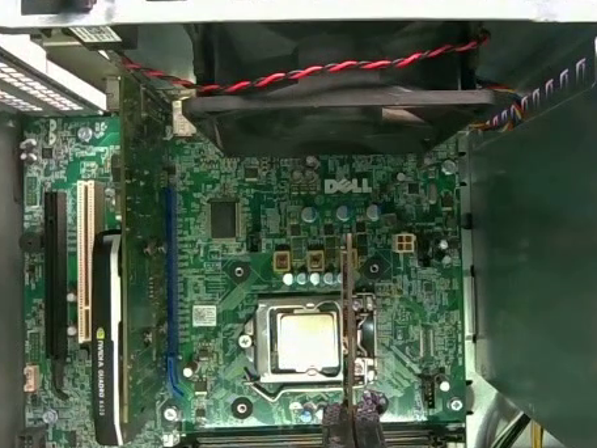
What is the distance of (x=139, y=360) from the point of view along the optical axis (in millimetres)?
233

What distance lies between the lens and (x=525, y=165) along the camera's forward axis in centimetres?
21.9

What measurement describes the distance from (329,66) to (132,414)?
168 millimetres

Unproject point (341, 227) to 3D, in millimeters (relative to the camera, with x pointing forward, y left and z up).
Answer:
(290, -24, -2)

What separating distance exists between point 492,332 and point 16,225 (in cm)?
26.5

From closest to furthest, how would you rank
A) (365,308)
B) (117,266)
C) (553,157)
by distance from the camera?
(553,157) → (117,266) → (365,308)

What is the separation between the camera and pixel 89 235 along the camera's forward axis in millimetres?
280

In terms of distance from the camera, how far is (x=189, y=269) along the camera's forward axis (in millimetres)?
291

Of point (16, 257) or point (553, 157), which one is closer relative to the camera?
point (553, 157)

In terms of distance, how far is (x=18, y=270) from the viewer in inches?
11.46

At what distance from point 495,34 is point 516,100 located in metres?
0.074

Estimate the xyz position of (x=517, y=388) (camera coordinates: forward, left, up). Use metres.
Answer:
(0.235, -0.101, -0.076)

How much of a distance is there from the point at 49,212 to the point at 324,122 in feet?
0.592

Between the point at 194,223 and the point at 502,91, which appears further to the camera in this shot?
the point at 194,223

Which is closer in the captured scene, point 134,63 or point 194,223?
point 134,63

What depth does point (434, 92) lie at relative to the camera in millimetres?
147

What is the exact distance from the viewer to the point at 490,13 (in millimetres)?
134

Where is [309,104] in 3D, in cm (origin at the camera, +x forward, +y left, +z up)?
(14.7, -0.3, 3.4)

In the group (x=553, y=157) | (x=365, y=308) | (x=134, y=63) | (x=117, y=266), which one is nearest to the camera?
(x=134, y=63)

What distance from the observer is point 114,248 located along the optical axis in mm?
222

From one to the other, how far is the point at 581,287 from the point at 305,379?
15.6cm

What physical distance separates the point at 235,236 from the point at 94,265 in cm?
8.4

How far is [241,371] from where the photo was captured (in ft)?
0.948
